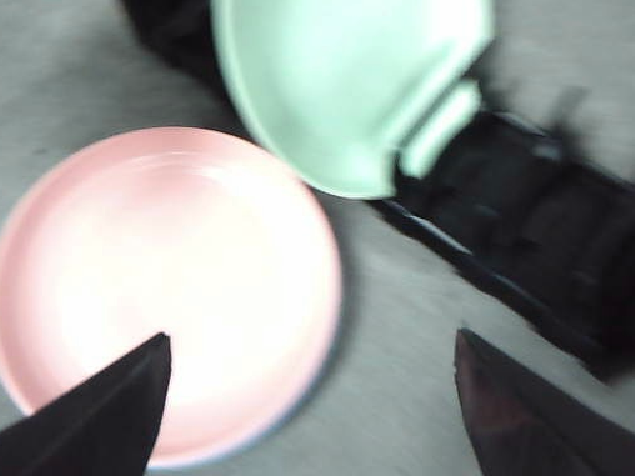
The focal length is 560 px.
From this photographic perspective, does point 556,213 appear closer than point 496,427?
No

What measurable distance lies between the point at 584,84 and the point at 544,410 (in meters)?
0.387

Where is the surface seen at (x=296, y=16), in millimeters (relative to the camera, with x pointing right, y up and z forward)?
(-12, 127, 319)

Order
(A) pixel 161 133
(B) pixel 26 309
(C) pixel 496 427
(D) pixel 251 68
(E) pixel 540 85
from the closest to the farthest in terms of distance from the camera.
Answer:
(C) pixel 496 427, (D) pixel 251 68, (B) pixel 26 309, (A) pixel 161 133, (E) pixel 540 85

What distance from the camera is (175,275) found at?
0.356 meters

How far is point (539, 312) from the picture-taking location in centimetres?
33.5

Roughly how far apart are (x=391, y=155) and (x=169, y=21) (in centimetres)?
19.4

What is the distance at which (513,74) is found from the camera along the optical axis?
41.6 cm

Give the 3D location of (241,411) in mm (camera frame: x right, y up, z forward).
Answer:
(-42, -96, 317)

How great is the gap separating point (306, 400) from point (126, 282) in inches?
5.20

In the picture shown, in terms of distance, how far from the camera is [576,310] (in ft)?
1.068

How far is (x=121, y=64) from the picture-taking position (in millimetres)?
426

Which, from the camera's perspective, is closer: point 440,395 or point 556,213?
point 440,395

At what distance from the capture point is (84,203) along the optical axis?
0.351 m

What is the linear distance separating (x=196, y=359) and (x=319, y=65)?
190mm

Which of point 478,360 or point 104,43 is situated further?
point 104,43

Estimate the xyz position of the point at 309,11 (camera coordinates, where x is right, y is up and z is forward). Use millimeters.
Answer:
(-5, 132, 323)

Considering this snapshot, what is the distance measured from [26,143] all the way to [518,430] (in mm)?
405

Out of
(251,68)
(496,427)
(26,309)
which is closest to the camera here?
(496,427)

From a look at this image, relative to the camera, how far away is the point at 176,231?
364mm

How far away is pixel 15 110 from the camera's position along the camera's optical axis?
41.2 cm

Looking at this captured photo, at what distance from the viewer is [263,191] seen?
1.192 ft

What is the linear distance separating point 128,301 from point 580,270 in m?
0.276
